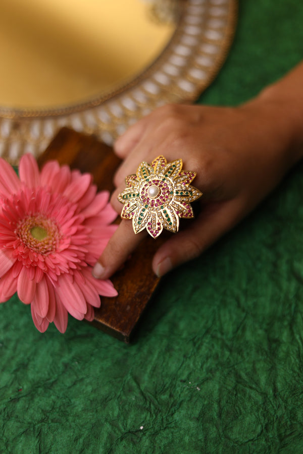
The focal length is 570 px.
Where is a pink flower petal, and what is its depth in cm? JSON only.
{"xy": [71, 296], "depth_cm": 34.3}
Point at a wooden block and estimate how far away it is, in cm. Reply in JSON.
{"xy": [141, 259], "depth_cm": 38.6}
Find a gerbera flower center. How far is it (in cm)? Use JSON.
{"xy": [38, 233], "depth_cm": 35.5}
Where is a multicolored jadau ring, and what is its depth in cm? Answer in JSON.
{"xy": [159, 196], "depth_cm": 34.7}
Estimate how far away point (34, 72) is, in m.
0.460
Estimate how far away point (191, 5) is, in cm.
51.0
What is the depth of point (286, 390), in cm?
37.8
